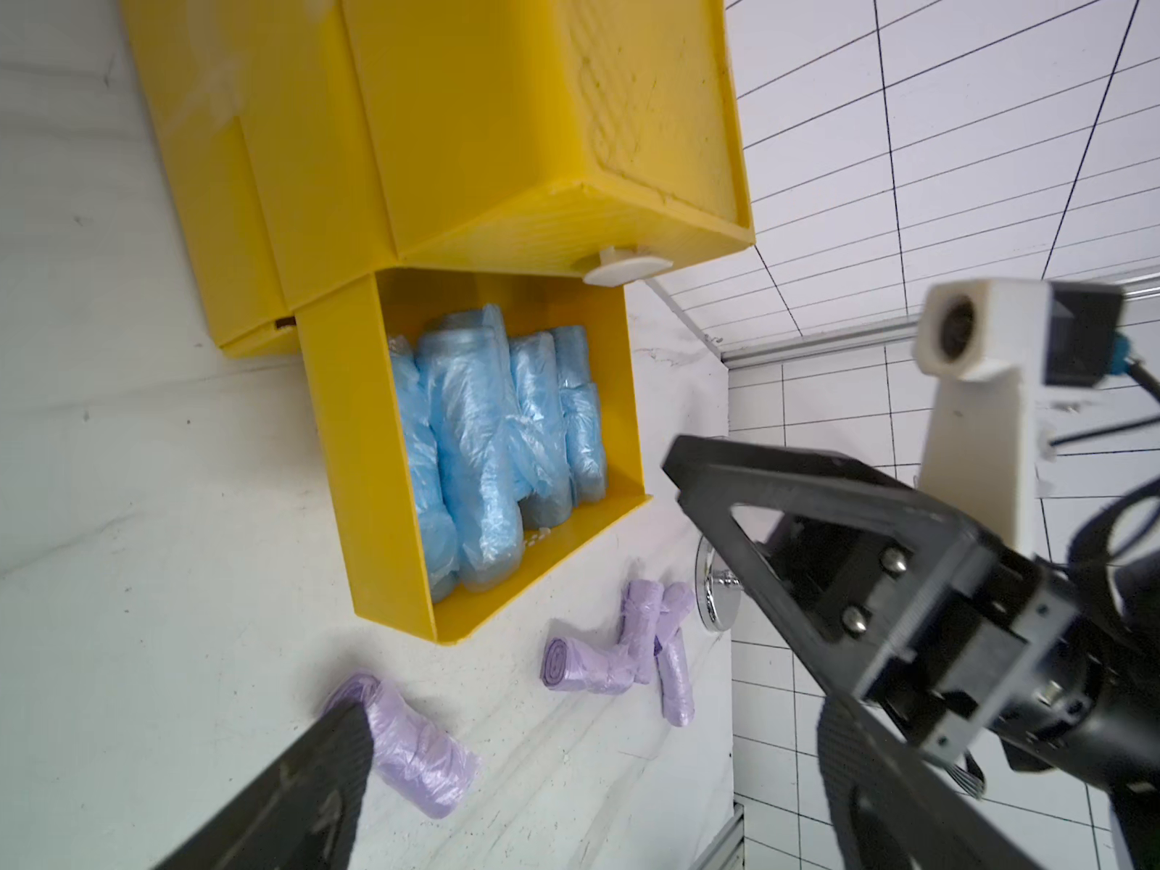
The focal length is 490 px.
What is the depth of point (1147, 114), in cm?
42.7
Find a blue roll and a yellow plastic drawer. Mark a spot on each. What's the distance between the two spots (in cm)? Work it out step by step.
Blue roll: at (464, 378), depth ≈ 21.2 cm
Yellow plastic drawer: at (377, 484), depth ≈ 19.0 cm
Offset across the image ≈ 5.0 cm
Depth offset = 21.2 - 19.0 = 2.2 cm
Total distance = sqrt(offset across the image^2 + depth offset^2) = sqrt(5.0^2 + 2.2^2) = 5.5 cm
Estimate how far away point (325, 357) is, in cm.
19.0
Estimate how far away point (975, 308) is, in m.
0.165
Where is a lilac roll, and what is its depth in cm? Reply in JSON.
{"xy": [580, 668], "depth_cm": 42.0}
